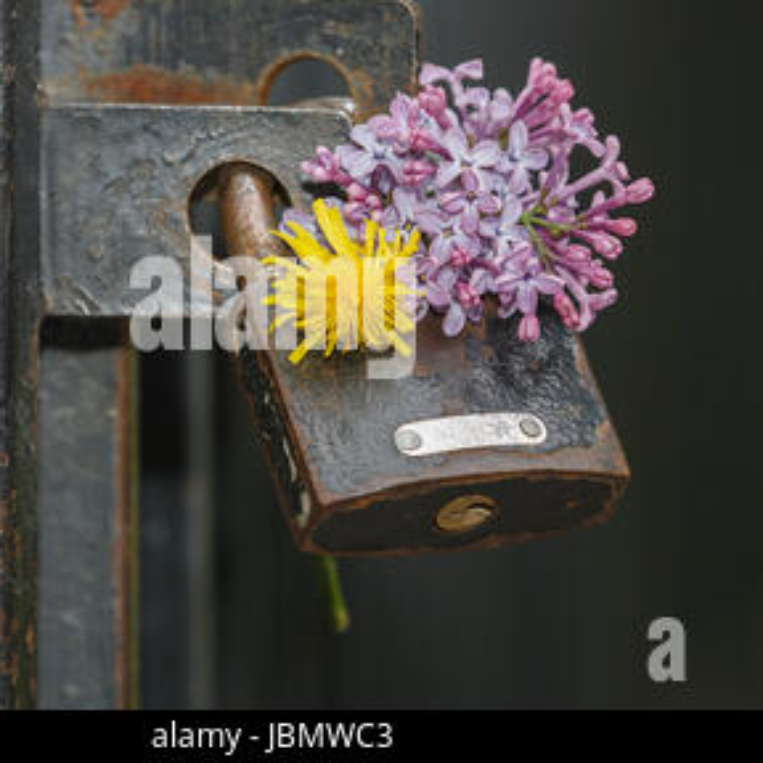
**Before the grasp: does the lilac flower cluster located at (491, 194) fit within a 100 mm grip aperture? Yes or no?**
Yes

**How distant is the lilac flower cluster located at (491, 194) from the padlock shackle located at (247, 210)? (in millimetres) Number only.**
53

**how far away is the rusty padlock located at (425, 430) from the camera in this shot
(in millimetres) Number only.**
267

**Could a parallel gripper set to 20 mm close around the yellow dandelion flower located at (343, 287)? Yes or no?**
No

